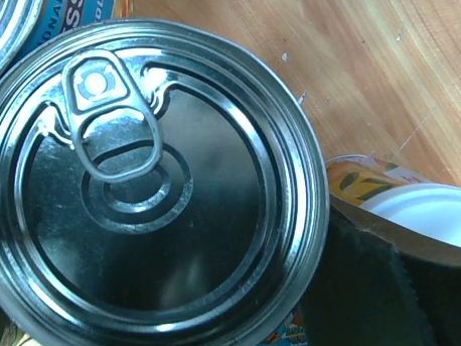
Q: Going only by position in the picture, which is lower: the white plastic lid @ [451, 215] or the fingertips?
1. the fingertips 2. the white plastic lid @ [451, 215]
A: 2.
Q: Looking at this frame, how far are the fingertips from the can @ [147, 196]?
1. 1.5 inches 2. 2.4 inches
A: 2.
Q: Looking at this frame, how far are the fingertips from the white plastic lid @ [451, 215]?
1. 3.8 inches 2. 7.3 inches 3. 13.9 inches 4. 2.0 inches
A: 1.
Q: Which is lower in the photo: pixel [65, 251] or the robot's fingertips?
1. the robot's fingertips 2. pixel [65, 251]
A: 2.
